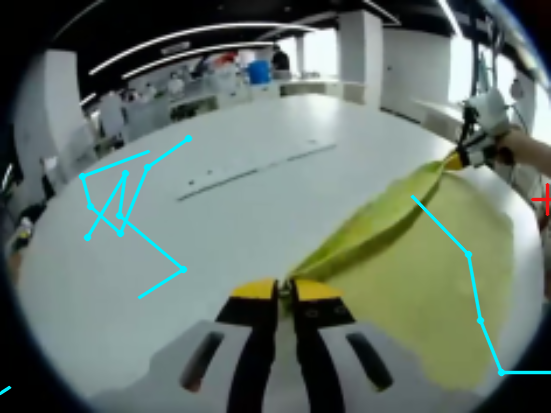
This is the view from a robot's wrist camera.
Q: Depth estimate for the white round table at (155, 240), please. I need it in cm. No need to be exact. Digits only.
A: 17
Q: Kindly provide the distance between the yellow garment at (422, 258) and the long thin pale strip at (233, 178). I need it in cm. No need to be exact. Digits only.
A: 25
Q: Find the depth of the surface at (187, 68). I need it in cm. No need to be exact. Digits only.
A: 406
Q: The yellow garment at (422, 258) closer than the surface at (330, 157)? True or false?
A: True.
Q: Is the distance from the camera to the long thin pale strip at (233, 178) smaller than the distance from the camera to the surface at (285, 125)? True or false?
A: True.
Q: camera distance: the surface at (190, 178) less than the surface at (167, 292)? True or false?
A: False.
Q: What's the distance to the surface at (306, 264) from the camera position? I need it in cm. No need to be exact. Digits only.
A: 13
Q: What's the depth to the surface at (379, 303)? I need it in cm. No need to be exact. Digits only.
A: 11
